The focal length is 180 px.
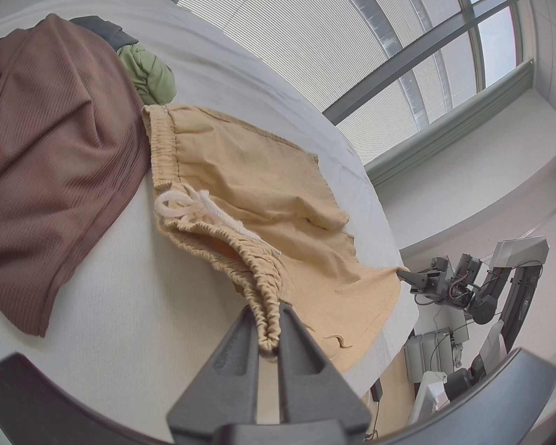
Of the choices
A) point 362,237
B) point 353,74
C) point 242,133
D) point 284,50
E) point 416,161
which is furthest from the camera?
point 416,161

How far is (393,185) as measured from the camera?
189.0cm

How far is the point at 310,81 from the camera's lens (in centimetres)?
111.0

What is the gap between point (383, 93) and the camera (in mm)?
1129

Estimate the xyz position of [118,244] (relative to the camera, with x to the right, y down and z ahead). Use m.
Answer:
(-0.144, 0.022, 0.130)

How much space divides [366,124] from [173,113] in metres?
1.678

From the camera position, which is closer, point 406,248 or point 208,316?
point 208,316

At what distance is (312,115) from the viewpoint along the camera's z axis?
891mm

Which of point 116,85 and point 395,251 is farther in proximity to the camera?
point 395,251

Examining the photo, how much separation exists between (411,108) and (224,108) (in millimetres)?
1790

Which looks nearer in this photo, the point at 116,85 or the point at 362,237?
the point at 116,85

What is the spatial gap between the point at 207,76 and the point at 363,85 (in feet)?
4.488

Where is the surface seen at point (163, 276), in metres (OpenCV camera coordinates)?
(-0.108, 0.053, 0.151)

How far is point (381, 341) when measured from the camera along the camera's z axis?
0.420m

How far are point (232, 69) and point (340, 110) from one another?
113.2cm

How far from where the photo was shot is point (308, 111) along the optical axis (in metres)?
0.890

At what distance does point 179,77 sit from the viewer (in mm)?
264

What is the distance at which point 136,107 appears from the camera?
0.167 meters

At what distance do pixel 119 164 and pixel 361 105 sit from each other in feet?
5.278

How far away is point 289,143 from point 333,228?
238mm

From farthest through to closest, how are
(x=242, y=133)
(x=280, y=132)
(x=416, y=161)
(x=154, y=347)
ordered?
(x=416, y=161)
(x=280, y=132)
(x=242, y=133)
(x=154, y=347)

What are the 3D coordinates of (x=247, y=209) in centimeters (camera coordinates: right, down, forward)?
(-3.7, -1.6, 22.2)

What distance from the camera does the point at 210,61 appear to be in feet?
1.194
